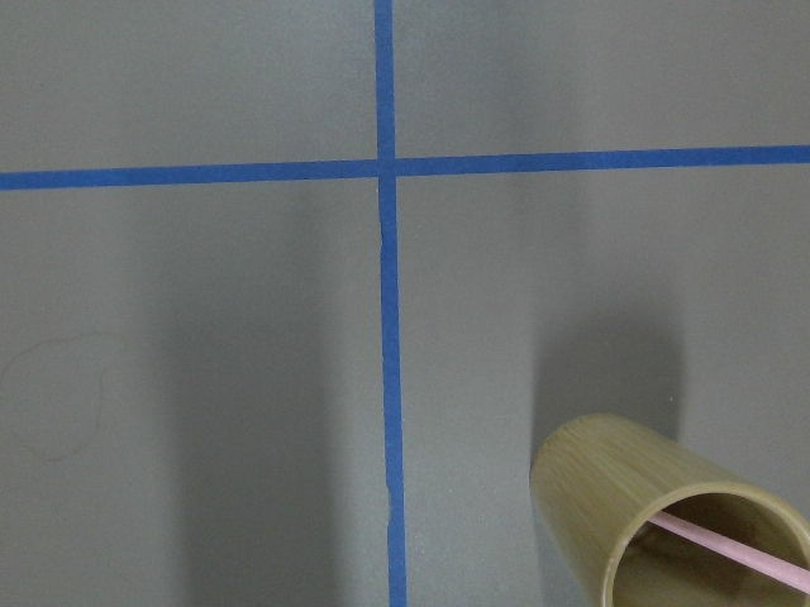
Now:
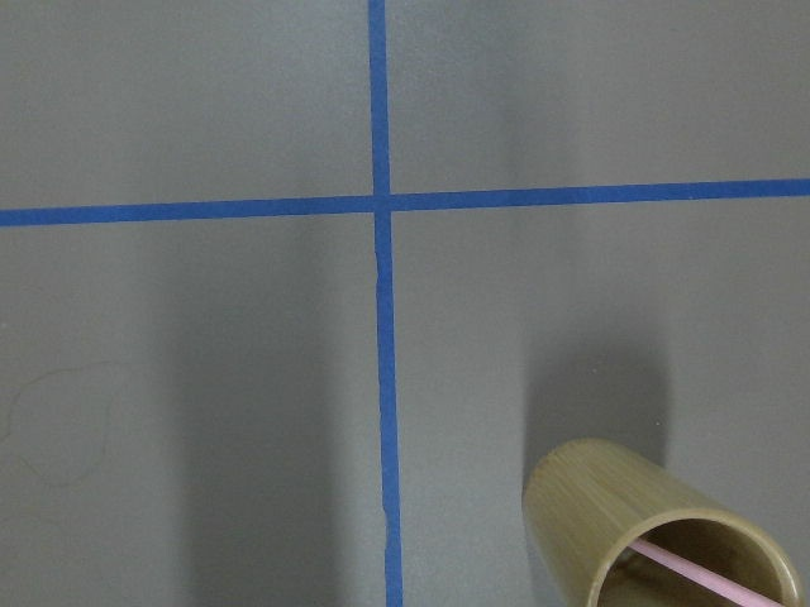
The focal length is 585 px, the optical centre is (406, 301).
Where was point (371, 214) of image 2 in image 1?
[375, 179]
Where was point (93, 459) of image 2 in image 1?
[86, 433]
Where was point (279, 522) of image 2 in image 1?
[278, 498]
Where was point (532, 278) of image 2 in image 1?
[542, 247]
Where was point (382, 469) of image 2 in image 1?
[386, 444]
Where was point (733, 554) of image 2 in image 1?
[753, 531]
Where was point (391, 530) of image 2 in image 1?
[395, 507]
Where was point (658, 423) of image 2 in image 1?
[672, 398]
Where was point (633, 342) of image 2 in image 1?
[647, 314]
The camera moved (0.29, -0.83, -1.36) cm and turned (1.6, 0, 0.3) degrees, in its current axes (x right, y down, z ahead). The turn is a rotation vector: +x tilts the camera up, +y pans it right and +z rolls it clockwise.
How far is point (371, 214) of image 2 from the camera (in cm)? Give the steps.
In image 1: (375, 179)
Lens distortion: small
Corrected for the turn = (375, 179) rotated by (-1.6, 0, -0.3) degrees = (375, 196)
Parallax in y = 196 - 214 = -18 px
Pixels from centre = 196 - 301 = -105 px
Depth = (focal length * move down - pixels from centre * move ahead) / parallax = (585 * (-0.83) - (-105) * (-1.36)) / (-18) = (-485.55 - 142.8) / (-18) = -628.35 / (-18) = 34.9 cm
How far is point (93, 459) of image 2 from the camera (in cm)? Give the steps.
In image 1: (86, 433)
Lens distortion: small
Corrected for the turn = (86, 433) rotated by (-1.6, 0, -0.3) degrees = (85, 452)
Parallax in x = 85 - 93 = -8 px, too small to triangulate
Depth ~ 35.0 cm
